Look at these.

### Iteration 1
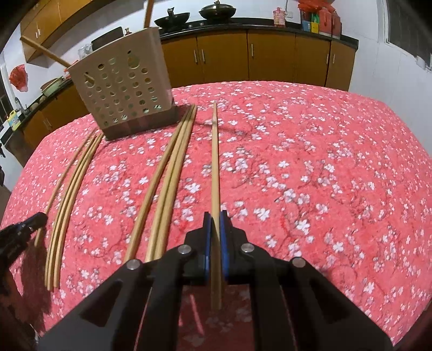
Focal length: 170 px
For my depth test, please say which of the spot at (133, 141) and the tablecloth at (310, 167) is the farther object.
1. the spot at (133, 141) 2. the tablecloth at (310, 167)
1
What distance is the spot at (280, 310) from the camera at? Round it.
4 centimetres
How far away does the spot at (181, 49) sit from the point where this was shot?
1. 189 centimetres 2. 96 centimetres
2

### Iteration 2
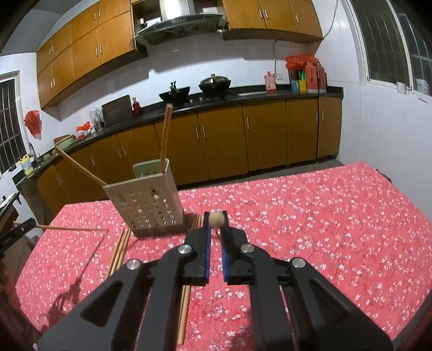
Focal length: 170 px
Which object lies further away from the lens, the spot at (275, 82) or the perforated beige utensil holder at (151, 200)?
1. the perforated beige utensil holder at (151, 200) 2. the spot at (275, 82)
2
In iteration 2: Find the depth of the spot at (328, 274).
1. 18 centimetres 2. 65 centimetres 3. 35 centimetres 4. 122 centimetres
1
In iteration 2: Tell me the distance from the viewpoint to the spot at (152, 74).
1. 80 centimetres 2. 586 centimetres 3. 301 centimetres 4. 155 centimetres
4

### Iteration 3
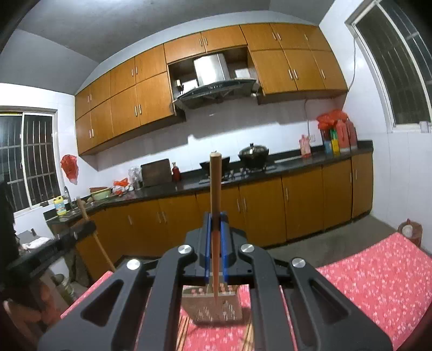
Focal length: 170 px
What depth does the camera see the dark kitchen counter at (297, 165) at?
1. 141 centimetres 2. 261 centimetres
1

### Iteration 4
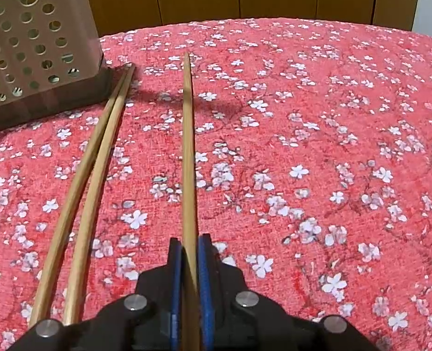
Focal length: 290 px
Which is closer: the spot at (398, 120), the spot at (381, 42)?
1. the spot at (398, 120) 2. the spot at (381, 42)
1
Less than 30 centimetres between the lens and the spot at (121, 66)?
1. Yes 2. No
1
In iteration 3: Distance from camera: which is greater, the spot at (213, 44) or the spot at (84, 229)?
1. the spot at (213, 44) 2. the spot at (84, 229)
1

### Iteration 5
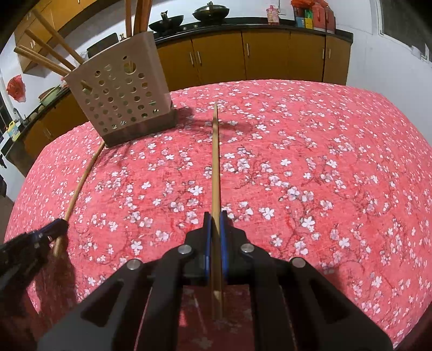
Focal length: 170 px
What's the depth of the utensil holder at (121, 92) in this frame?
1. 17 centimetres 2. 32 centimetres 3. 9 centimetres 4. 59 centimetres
1
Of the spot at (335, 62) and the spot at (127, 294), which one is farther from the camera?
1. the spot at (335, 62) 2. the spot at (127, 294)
1
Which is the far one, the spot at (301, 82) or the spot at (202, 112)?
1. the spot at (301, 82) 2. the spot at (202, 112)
1
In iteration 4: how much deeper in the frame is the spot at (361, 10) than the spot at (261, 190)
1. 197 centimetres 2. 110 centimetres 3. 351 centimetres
2
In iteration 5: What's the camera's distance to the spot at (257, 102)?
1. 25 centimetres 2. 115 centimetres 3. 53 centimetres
1
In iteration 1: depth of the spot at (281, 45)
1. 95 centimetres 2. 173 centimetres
1
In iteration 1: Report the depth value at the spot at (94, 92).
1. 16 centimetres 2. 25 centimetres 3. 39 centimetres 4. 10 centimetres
1
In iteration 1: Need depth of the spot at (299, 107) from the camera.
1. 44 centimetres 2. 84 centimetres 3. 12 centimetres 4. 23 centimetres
4
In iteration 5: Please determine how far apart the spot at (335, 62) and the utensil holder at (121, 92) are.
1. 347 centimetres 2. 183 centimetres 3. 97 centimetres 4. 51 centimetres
2
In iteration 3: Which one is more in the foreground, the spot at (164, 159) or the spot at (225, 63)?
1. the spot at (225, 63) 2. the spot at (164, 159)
1
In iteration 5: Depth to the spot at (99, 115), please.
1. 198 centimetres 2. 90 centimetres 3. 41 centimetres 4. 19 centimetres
4
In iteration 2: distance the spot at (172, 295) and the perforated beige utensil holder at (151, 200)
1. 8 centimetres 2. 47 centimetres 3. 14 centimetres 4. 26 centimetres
4
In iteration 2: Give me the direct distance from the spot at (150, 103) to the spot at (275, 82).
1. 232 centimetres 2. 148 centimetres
2
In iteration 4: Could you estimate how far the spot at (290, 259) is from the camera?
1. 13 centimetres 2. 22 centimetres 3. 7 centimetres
1
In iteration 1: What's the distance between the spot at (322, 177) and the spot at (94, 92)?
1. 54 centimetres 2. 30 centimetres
2
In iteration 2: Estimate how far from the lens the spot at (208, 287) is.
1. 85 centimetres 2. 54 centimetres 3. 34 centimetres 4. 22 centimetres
4
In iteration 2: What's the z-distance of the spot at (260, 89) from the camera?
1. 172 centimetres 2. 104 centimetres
1
